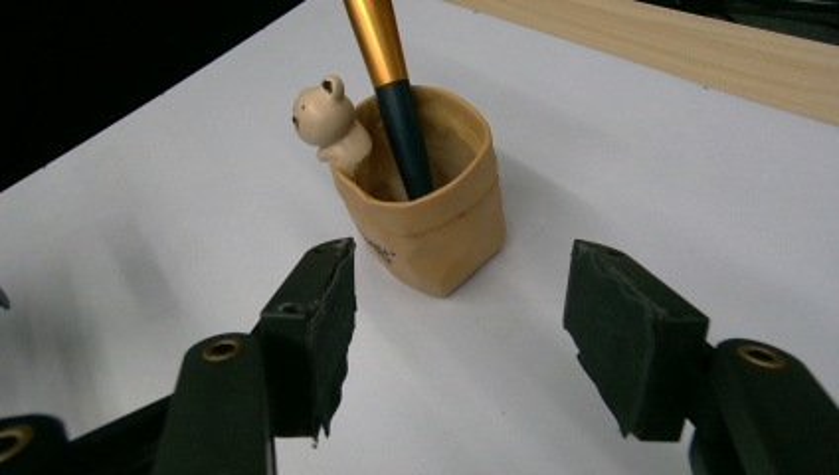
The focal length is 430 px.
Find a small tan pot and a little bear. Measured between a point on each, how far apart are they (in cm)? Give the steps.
Small tan pot: pixel (436, 234), depth ~ 18.0 cm
Little bear: pixel (327, 127), depth ~ 17.6 cm
Gap in the image plane ~ 6.3 cm
Depth gap = 18.0 - 17.6 = 0.4 cm
Total distance = sqrt(gap in the image plane**2 + depth gap**2) = sqrt(6.3**2 + 0.4**2) = 6.3 cm
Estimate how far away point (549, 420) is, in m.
0.18
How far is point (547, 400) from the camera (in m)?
0.18
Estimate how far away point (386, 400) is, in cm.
20.1
